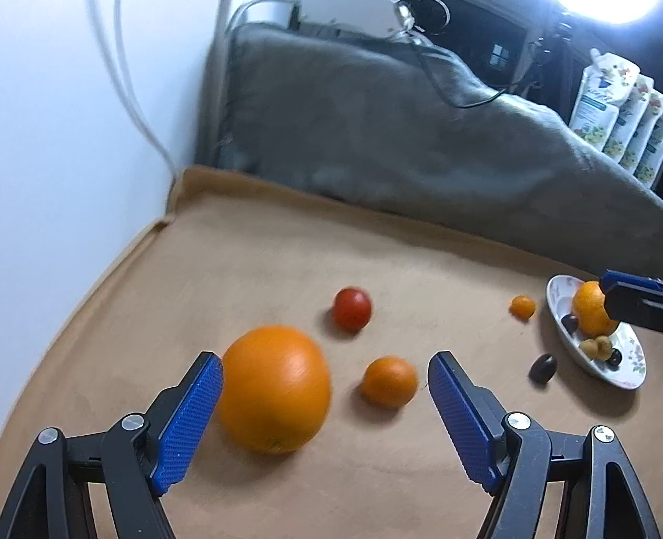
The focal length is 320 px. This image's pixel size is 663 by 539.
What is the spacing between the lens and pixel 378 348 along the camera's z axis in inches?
9.40

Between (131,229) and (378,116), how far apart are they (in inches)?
10.28

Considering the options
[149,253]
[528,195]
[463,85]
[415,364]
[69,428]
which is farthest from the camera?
[528,195]

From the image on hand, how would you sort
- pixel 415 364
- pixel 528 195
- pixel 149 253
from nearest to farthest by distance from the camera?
pixel 415 364 < pixel 149 253 < pixel 528 195

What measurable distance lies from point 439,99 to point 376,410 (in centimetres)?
28.8

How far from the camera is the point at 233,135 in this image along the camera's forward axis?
32.7cm

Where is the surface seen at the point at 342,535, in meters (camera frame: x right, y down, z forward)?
(0.006, 0.140, 0.128)

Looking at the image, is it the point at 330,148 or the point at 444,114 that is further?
the point at 330,148

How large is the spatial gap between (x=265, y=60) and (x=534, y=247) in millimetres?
397

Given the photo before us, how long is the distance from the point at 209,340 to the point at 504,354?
0.25 metres

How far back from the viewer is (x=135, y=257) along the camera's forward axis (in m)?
0.24

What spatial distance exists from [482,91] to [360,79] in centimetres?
13.3

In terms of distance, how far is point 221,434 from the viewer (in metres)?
0.16

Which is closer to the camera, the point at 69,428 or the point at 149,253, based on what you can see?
the point at 69,428

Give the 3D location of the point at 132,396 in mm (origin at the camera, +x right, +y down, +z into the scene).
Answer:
(-120, 77, 159)

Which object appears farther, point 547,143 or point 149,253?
point 547,143

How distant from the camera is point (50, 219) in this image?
0.14 meters

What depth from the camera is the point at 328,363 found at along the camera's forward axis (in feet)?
0.72

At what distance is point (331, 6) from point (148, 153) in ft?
0.83

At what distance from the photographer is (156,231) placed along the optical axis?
0.28 meters

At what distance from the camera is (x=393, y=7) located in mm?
244

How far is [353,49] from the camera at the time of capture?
0.920ft

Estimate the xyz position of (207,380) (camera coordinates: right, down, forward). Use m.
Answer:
(-0.041, 0.037, 0.097)
